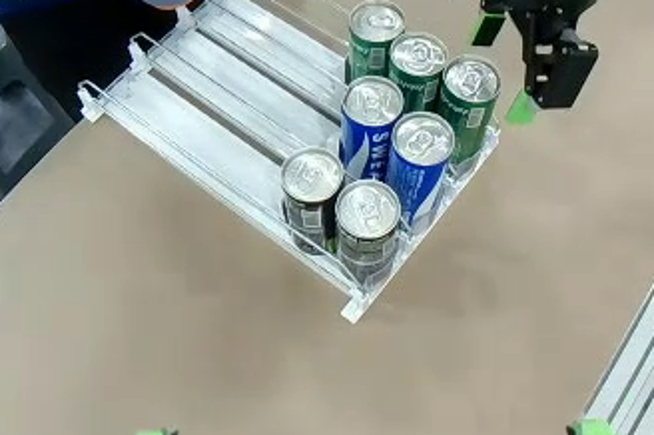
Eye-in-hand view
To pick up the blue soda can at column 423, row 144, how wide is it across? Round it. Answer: Best guess: 2 inches.
